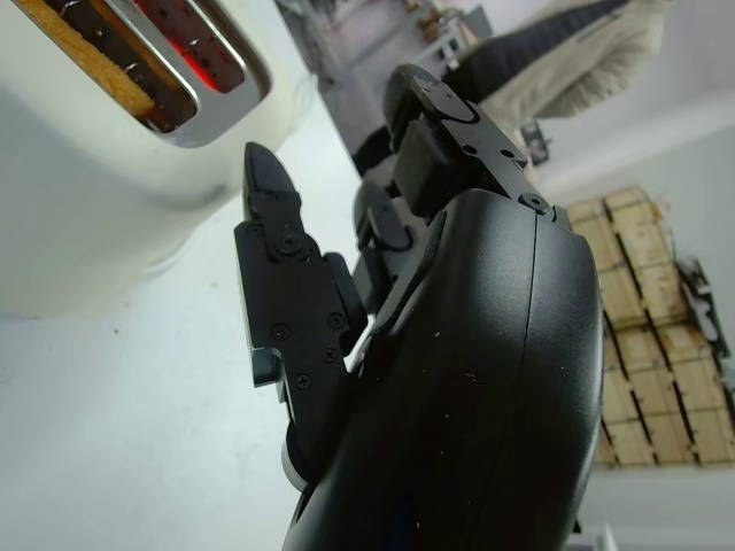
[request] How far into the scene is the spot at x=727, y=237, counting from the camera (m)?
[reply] 2.833
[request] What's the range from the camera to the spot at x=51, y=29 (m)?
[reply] 0.106
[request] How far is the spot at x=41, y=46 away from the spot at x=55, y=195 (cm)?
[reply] 4.4
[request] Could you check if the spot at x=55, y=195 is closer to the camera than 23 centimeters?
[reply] Yes.
